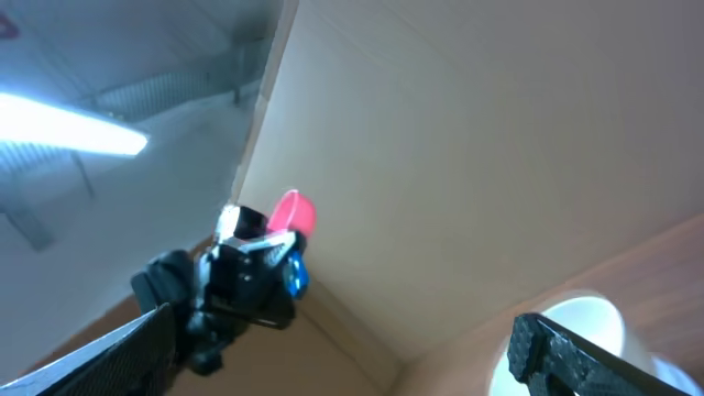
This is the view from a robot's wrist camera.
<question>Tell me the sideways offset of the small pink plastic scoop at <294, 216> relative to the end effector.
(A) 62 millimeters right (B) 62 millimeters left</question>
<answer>(B) 62 millimeters left</answer>
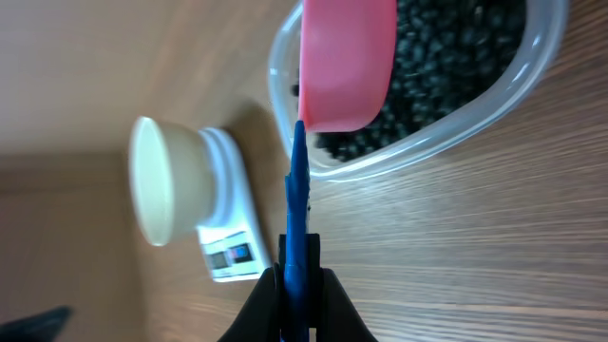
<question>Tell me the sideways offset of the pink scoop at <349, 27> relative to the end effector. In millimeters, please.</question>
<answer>17 millimeters right</answer>
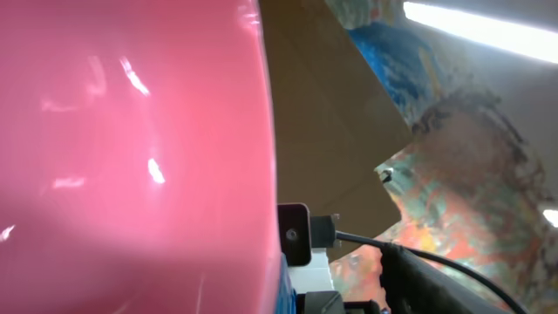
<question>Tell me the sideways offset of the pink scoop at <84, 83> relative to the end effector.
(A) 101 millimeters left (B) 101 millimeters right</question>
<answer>(A) 101 millimeters left</answer>
